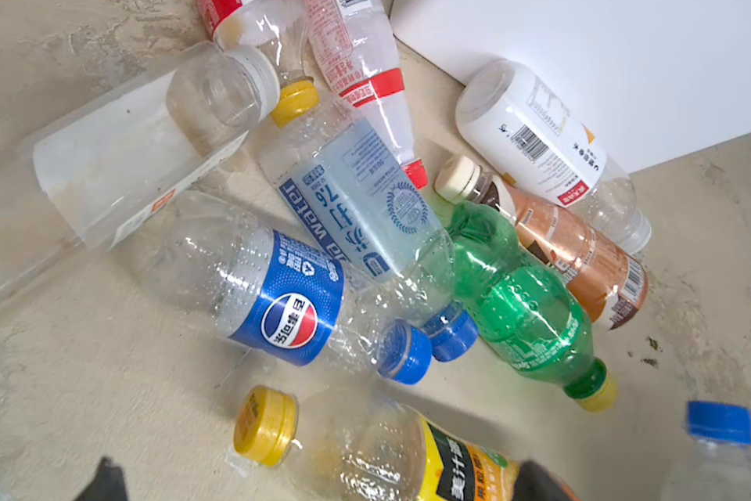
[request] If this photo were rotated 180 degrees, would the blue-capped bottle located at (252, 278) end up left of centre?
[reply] no
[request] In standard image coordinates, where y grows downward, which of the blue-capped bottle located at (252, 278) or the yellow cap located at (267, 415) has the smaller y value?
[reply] the blue-capped bottle
